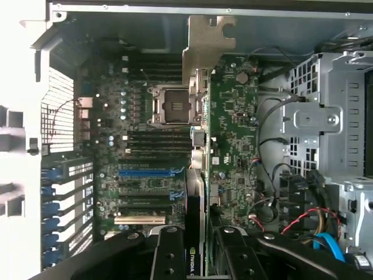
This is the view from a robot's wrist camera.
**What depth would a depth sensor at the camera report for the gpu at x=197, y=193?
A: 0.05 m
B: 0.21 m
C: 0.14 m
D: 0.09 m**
C

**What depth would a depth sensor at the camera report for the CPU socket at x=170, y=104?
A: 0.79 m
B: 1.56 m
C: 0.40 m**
C

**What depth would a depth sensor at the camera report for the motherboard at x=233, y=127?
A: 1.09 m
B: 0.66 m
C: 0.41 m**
C

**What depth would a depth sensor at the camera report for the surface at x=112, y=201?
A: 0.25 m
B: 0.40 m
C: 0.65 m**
B

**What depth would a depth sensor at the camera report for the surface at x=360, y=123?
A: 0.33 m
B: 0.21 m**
A

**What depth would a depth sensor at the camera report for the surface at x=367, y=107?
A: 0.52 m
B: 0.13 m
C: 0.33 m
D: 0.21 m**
C

